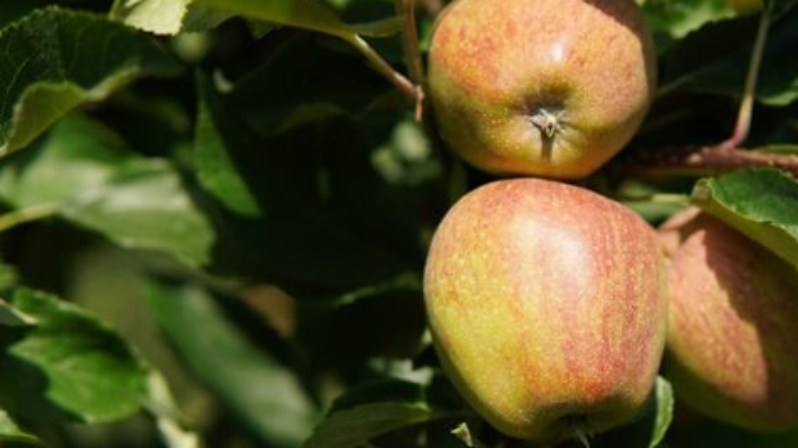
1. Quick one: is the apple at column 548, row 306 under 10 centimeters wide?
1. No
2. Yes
2
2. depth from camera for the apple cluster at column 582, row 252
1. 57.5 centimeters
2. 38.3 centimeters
1
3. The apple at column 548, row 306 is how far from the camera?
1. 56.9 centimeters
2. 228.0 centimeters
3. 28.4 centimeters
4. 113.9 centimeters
1
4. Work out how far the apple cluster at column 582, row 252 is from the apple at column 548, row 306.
1.9 centimeters
